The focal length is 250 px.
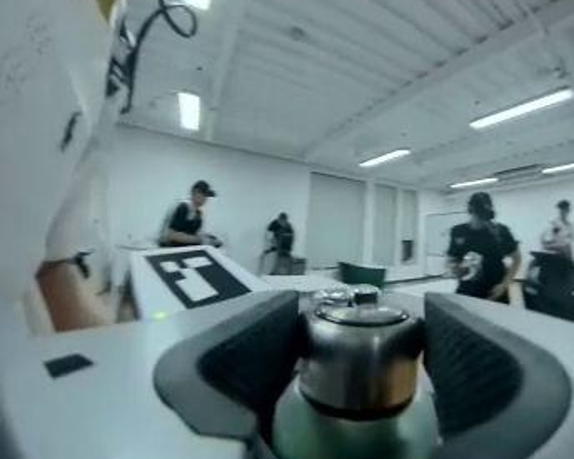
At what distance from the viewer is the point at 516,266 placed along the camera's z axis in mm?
1218

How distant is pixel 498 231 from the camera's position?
49.22 inches

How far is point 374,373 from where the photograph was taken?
0.08 meters

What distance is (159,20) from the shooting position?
1732 mm

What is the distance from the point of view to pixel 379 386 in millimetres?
81

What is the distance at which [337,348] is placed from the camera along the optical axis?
0.278 ft

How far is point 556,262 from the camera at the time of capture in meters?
1.25

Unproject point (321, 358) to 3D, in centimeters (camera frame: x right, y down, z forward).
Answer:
(1.0, 4.6, 9.0)

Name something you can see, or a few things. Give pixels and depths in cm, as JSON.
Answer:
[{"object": "lid", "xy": [357, 359], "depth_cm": 8.1}]

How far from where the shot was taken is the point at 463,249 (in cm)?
138.8
